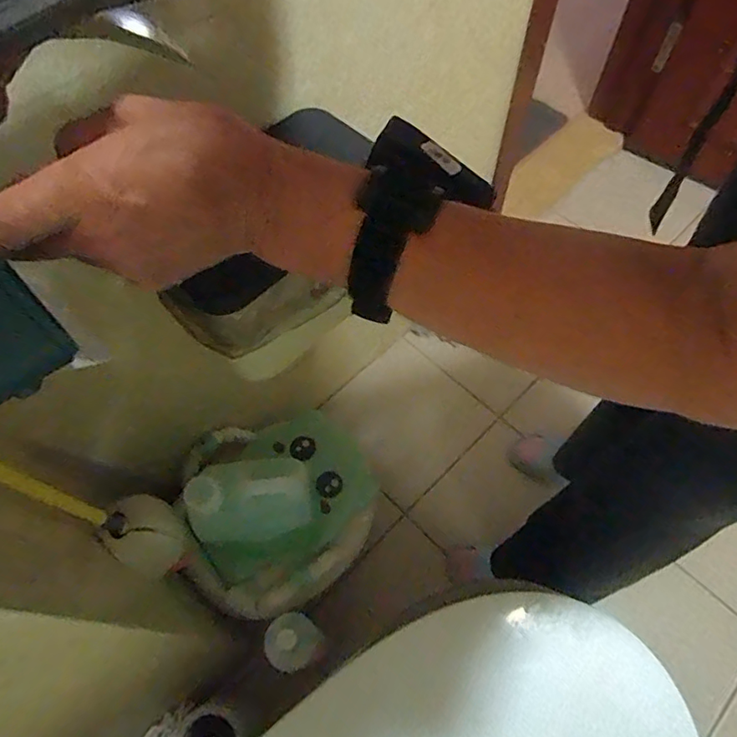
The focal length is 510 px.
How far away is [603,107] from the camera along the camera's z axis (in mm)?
1557

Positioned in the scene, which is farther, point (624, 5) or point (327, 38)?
point (624, 5)

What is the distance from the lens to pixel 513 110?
933mm

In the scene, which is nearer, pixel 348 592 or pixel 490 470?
pixel 348 592

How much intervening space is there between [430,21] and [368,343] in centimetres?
67.6

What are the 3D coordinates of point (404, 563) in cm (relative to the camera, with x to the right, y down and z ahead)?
(6.9, 37.0, 97.2)

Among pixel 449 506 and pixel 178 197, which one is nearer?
pixel 178 197

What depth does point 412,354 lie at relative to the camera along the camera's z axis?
4.000 feet

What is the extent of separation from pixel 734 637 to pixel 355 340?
0.941 metres

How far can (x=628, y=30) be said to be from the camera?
4.686ft

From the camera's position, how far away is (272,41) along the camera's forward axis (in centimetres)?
50.8

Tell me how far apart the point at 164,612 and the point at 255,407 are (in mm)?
341

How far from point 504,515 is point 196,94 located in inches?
34.32

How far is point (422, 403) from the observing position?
3.847 ft

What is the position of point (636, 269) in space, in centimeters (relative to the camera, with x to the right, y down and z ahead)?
(12.5, -4.6, 23.9)

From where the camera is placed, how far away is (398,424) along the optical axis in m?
1.144

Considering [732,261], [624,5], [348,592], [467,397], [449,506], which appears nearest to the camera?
[732,261]

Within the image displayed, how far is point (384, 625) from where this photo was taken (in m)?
0.899

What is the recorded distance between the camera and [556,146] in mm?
1639

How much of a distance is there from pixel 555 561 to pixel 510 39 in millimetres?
769

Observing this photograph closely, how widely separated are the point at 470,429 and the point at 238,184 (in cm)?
97.0

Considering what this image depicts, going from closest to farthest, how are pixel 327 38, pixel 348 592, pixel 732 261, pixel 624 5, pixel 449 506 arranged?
pixel 732 261
pixel 327 38
pixel 348 592
pixel 449 506
pixel 624 5

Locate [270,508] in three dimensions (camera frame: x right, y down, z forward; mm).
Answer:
(-126, 179, 655)
